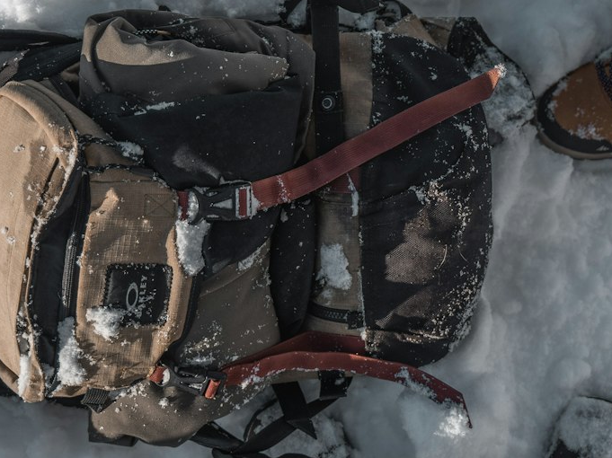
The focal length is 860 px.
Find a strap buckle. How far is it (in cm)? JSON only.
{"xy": [217, 202], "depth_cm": 65.0}
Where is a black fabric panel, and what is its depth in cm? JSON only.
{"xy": [422, 211], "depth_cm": 72.3}
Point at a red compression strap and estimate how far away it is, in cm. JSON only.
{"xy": [340, 362], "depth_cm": 73.4}
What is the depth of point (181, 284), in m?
0.640
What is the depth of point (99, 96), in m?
0.657
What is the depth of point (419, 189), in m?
0.721
